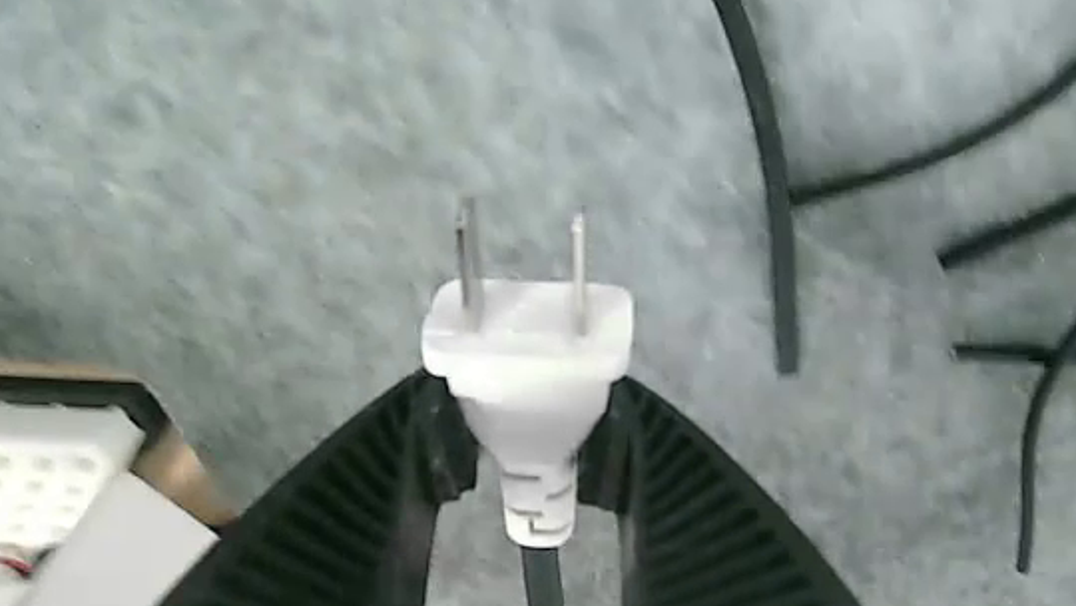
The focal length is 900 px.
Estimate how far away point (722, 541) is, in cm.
9.5
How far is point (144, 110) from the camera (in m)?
0.203
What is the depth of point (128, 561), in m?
0.229
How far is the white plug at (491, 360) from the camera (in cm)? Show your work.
Physical span ≈ 2.4 cm
Endpoints: (423, 338), (607, 398)
Span in pixels = √((607 - 423)² + (398 - 338)²) = 194 px
Depth = focal length · physical span / span in pixels = 900 · 2.4 / 194 = 11.1 cm
